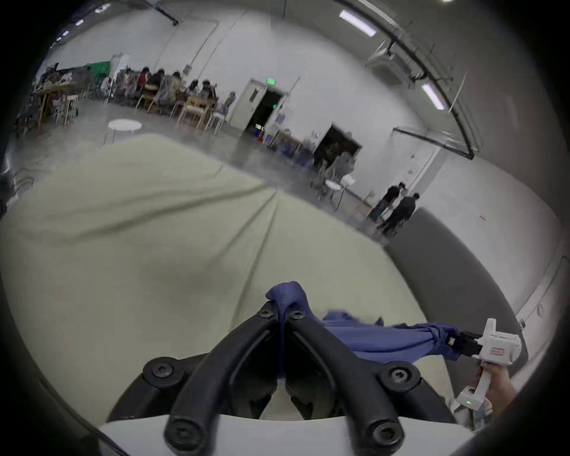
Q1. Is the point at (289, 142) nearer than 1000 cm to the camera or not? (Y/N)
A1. Y.

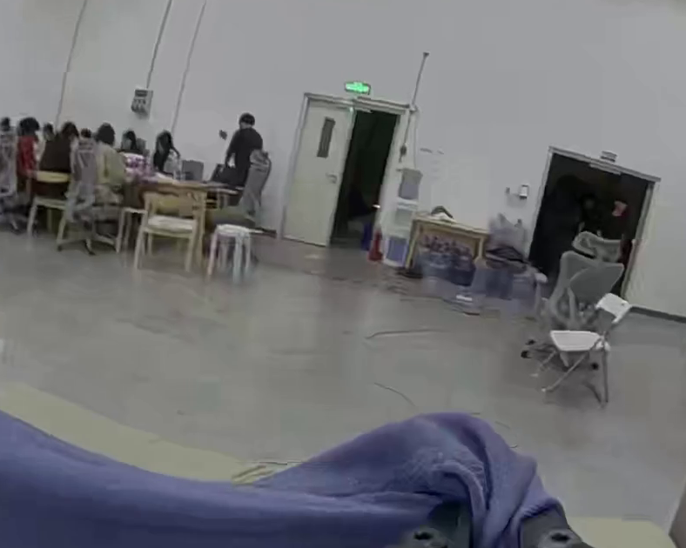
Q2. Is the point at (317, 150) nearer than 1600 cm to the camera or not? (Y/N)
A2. Y.

